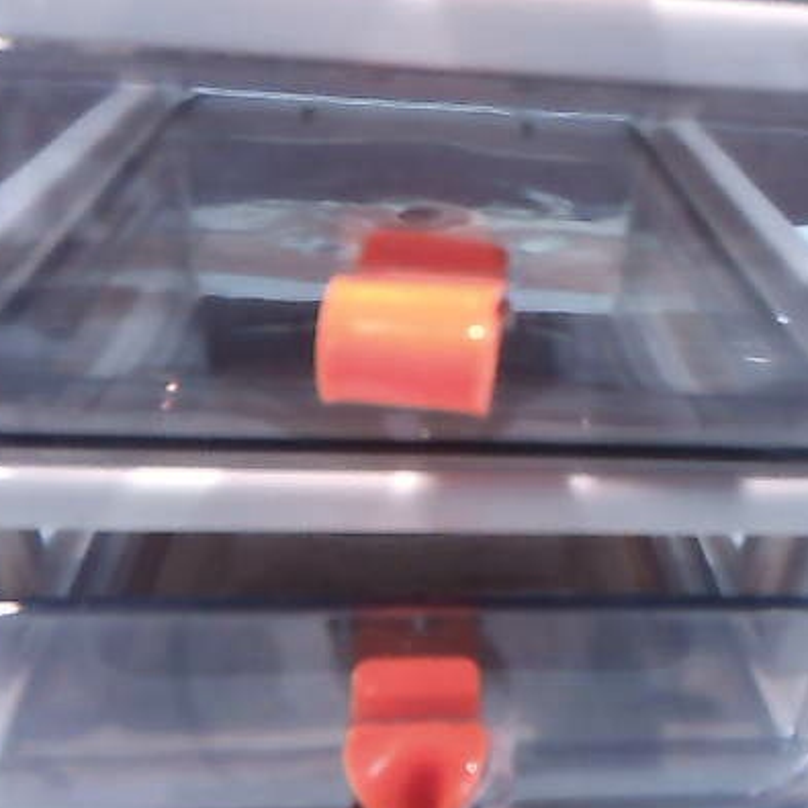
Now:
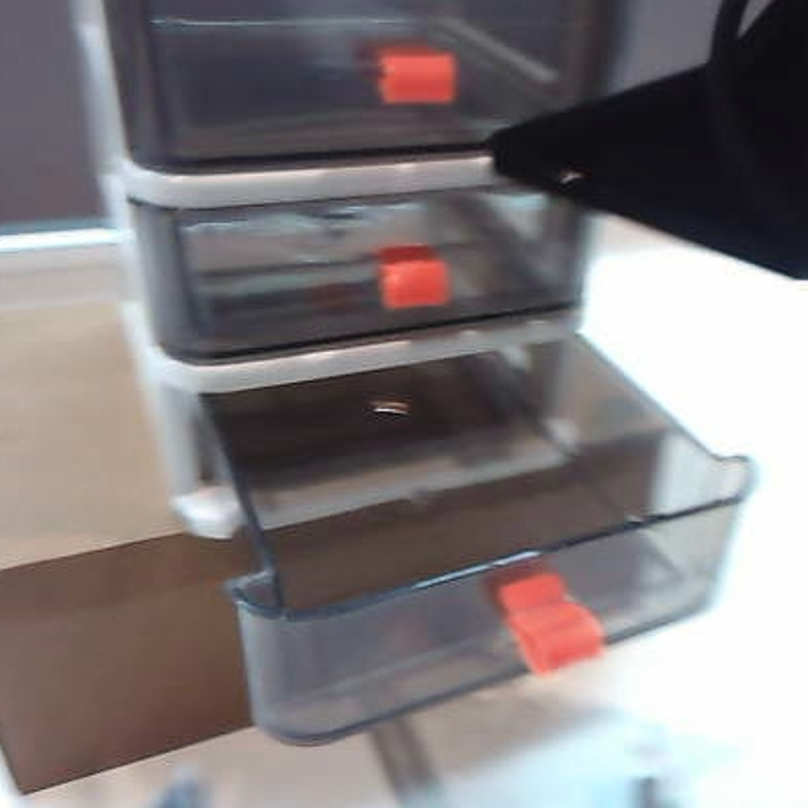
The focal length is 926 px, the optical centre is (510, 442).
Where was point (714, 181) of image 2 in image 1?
moved
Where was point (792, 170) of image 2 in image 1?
moved
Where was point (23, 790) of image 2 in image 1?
out of view
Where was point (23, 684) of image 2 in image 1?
out of view
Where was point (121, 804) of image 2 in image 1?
out of view
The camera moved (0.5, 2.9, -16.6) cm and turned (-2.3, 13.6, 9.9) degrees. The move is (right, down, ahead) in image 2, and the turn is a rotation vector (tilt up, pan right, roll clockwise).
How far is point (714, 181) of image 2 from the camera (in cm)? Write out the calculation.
Match in image 1: it moved, so can't triangulate
Depth ≈ 21.7 cm
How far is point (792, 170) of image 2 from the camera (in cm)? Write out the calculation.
Match in image 1: it moved, so can't triangulate
Depth ≈ 20.6 cm
